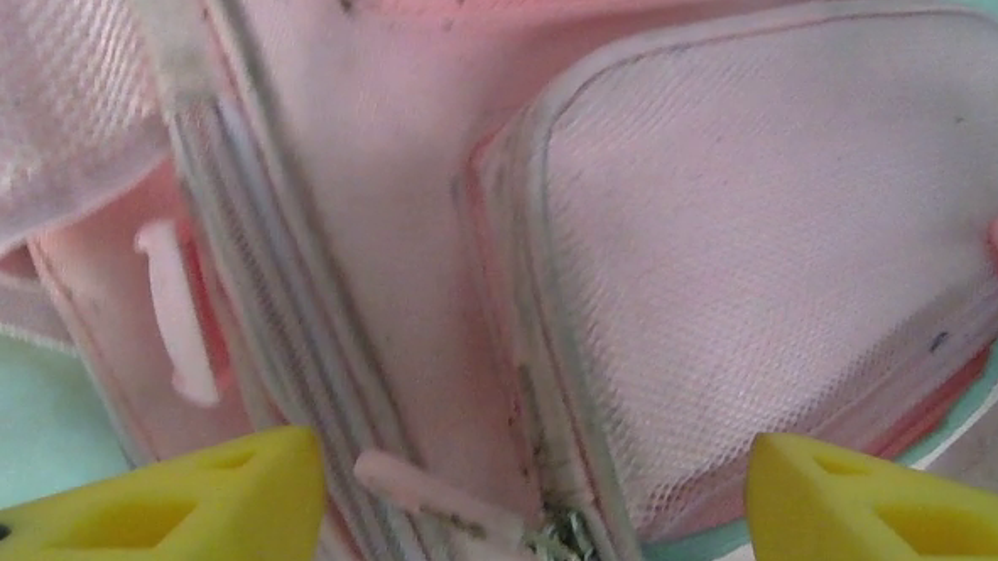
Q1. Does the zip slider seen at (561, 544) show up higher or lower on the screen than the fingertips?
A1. lower

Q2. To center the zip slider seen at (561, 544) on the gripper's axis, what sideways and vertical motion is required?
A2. 0.4 cm right, 2.4 cm down

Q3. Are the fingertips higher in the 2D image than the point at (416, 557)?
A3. yes

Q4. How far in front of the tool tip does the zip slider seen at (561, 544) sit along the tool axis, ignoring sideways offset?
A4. 0.6 cm

